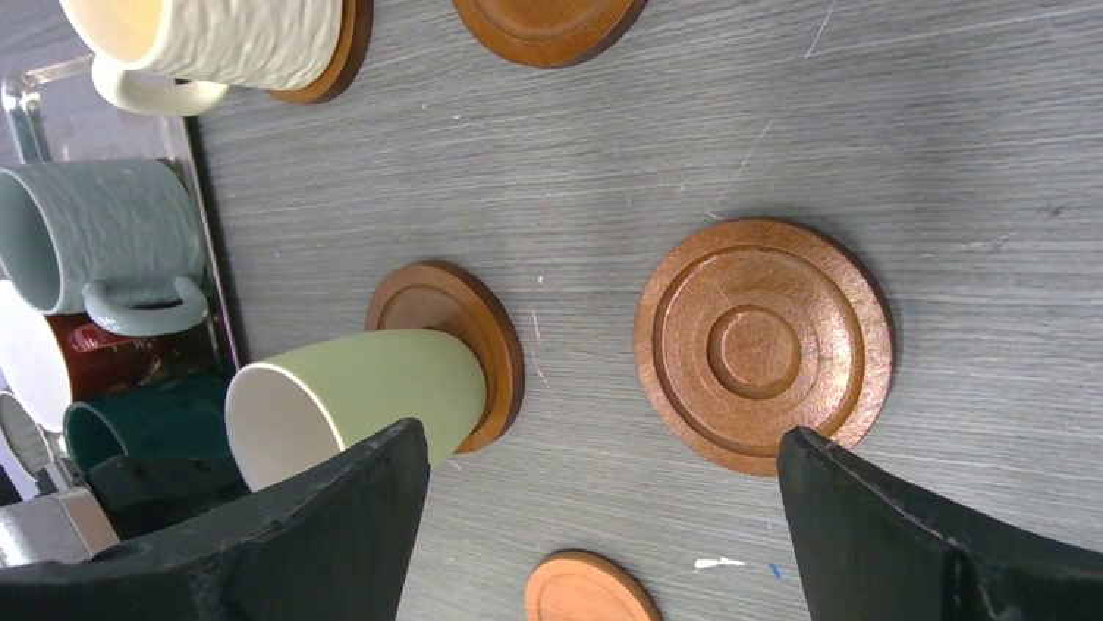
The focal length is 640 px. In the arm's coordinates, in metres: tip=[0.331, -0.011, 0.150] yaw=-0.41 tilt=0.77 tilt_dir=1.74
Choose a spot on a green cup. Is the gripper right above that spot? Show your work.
Green cup: pixel (326, 392)
Where the gripper would land: (755, 334)
Gap right in the image ≈ -0.149 m
Gap up in the image ≈ -0.021 m
Image right, in the arm's axes = (cos(yaw), sin(yaw)) = (cos(-0.41), sin(-0.41)) = (0.917, -0.399)
Image up, in the arm's axes = (-sin(yaw), cos(yaw)) = (0.399, 0.917)
Move = gap right × image right + gap up × image up = -0.149 × (0.917, -0.399) + (-0.021) × (0.399, 0.917) = (-0.145, 0.040) m
New position = tip + move = (0.331, -0.011) + (-0.145, 0.040) = (0.186, 0.029) m
Distance to move = √((-0.145)² + 0.040²) = 0.150 m
Lined up (within 0.02 m)? 0.150 ≥ 0.02, so no
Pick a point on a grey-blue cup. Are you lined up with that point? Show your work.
Grey-blue cup: pixel (101, 245)
Where the gripper would land: (755, 334)
Gap right in the image ≈ -0.398 m
Gap up in the image ≈ 0.027 m
Image right, in the arm's axes = (cos(yaw), sin(yaw)) = (cos(-0.41), sin(-0.41)) = (0.917, -0.399)
Image up, in the arm's axes = (-sin(yaw), cos(yaw)) = (0.399, 0.917)
Move = gap right × image right + gap up × image up = -0.398 × (0.917, -0.399) + 0.027 × (0.399, 0.917) = (-0.354, 0.184) m
New position = tip + move = (0.331, -0.011) + (-0.354, 0.184) = (-0.023, 0.173) m
Distance to move = √((-0.354)² + 0.184²) = 0.399 m
Lined up (within 0.02 m)? 0.399 ≥ 0.02, so no
